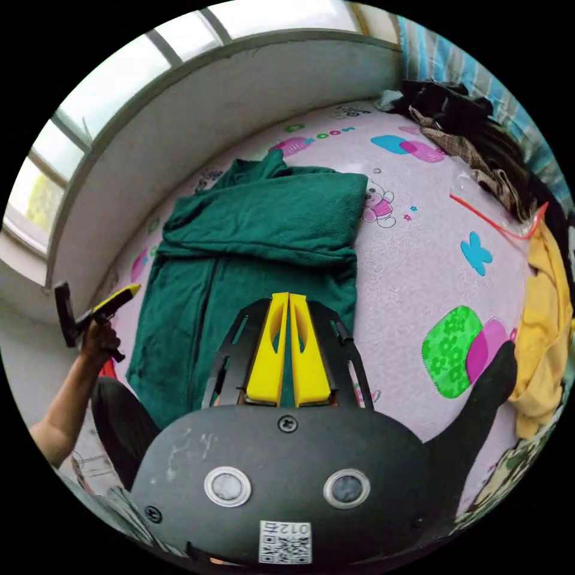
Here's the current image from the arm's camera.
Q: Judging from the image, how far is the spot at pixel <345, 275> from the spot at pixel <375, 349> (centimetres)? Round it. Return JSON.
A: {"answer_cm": 12}
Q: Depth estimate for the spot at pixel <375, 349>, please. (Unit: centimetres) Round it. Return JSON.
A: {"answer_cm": 21}
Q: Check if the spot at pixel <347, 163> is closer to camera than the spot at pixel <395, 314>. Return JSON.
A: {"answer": false}
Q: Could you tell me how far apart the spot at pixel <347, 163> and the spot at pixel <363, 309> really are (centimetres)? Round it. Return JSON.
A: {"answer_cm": 36}
